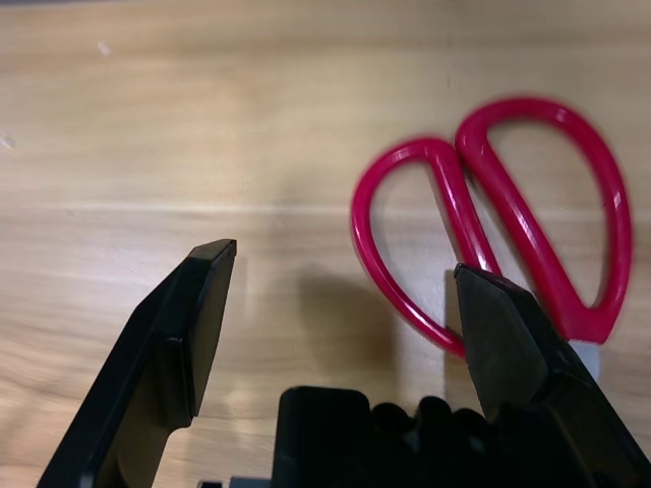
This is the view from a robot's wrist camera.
### In this picture, how far from the camera is the spot at pixel (98, 25)?
0.193 m

### Is the spot at pixel (606, 465) or the spot at pixel (589, 86) the nearer one?
The spot at pixel (606, 465)

### I want to know how far the spot at pixel (447, 56) is from the camera.
0.153 m

